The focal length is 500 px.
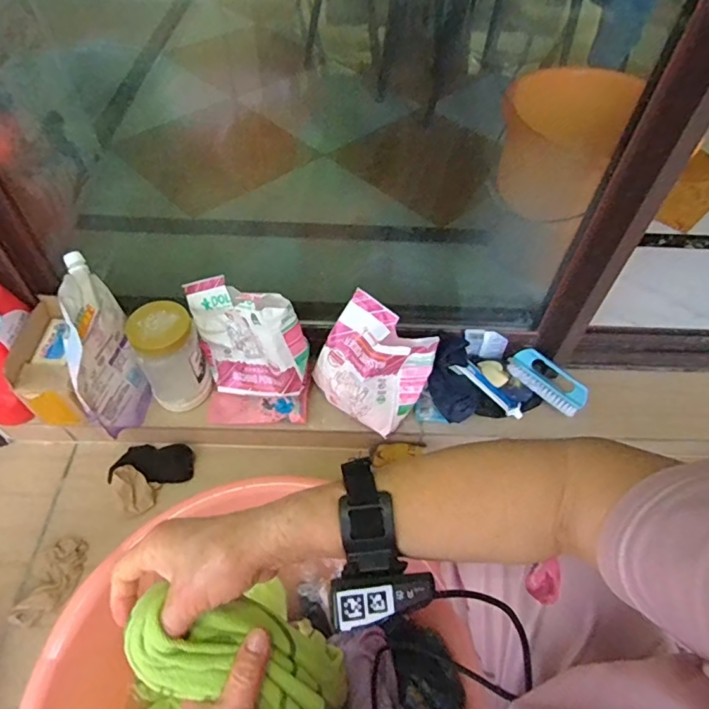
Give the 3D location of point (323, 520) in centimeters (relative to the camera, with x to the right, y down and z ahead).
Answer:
(-2.0, 10.9, 33.3)

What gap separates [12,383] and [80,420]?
0.116m

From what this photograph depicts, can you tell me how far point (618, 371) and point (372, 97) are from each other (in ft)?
3.502

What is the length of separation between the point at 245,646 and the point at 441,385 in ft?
1.828

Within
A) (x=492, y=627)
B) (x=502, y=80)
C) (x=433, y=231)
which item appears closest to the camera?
(x=492, y=627)

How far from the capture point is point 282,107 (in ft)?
4.631

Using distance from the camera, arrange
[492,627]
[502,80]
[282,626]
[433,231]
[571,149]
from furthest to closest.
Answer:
[502,80], [433,231], [571,149], [492,627], [282,626]

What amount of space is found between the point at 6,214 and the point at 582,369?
98.6 centimetres

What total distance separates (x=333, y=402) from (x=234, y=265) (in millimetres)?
337

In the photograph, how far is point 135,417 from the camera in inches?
32.57

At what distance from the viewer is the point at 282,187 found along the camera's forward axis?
1.202 meters

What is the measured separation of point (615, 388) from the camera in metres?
0.913

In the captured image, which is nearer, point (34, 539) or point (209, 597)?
point (209, 597)

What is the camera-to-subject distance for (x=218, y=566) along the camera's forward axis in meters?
0.320

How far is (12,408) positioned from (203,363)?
0.299 meters

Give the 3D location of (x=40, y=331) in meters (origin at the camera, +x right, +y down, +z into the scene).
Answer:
(-0.504, -0.037, 0.808)

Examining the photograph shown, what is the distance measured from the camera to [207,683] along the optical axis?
34.0 centimetres

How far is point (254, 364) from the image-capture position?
0.820 metres

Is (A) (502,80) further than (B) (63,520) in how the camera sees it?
Yes

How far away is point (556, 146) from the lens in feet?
2.644

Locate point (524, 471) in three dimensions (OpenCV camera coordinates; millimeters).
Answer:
(111, 76, 329)

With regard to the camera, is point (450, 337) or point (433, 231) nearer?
point (450, 337)

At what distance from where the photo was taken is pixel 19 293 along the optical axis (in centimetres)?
79.1
